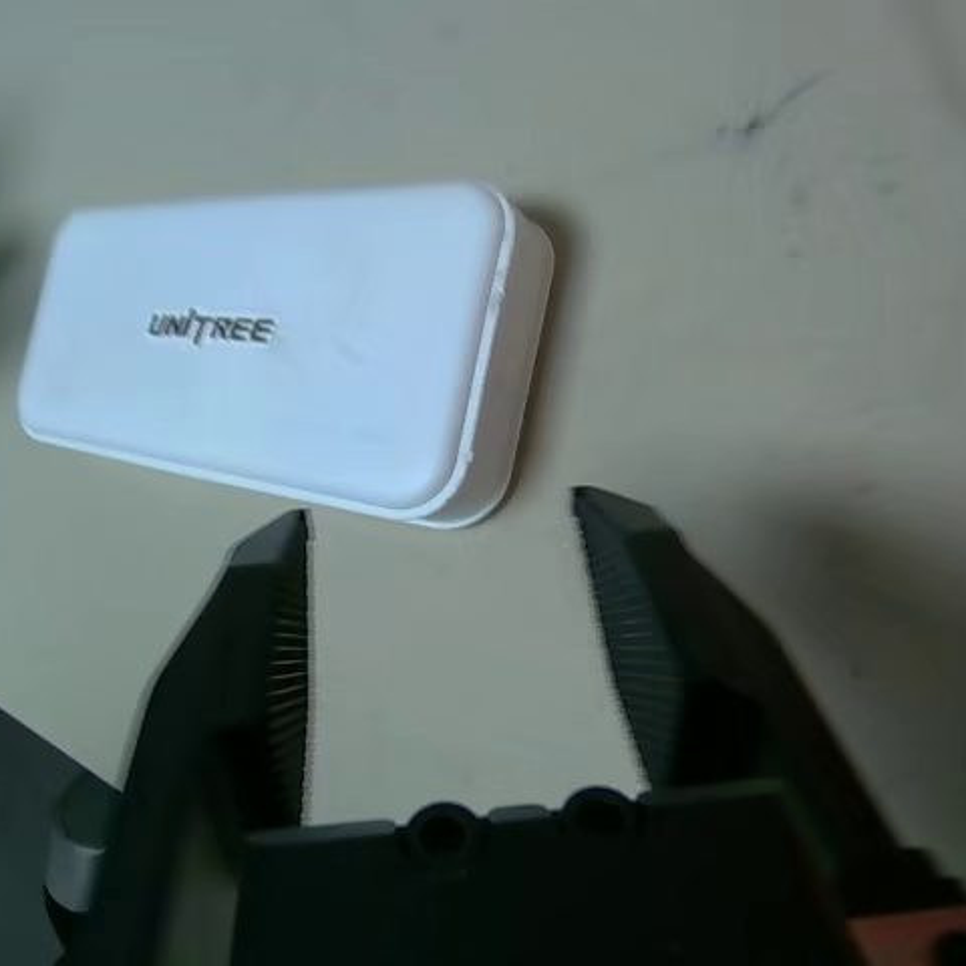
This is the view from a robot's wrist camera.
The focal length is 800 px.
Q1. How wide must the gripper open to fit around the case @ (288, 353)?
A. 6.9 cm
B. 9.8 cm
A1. B

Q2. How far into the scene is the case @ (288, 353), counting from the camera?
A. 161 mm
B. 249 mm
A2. B

